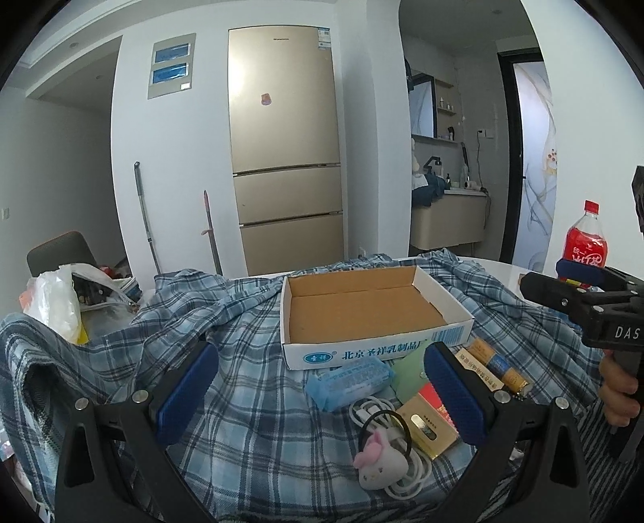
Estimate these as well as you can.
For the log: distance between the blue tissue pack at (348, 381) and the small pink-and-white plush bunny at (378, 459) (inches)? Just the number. 3.3
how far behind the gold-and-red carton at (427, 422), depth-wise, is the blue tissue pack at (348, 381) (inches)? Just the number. 2.1
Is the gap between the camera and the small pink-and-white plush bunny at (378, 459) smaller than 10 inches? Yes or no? Yes.
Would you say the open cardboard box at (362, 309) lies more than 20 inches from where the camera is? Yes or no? No.
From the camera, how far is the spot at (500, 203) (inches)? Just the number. 64.7
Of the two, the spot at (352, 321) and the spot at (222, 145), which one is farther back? spot at (222, 145)
